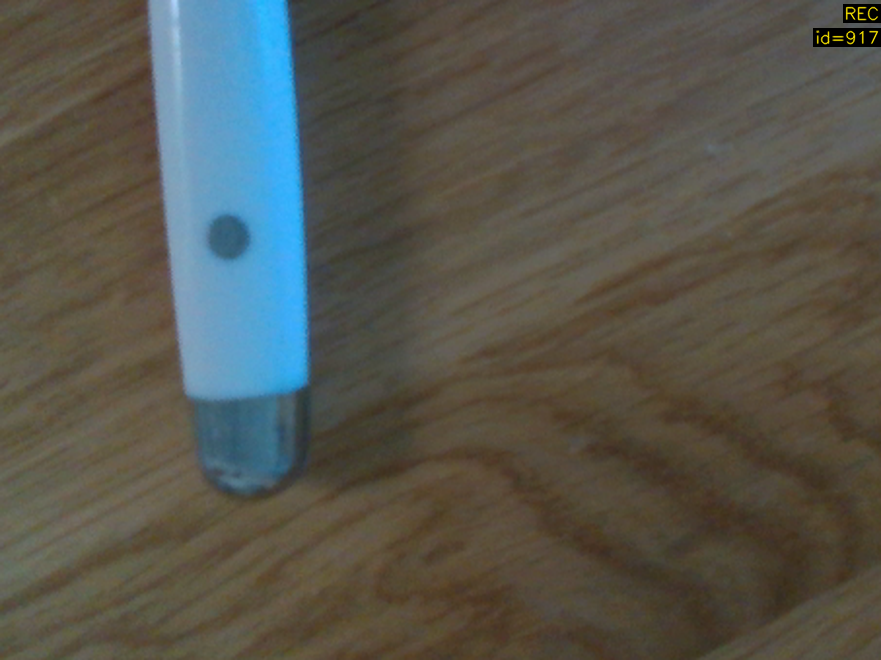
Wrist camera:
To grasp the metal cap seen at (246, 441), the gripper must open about 0.5 in.
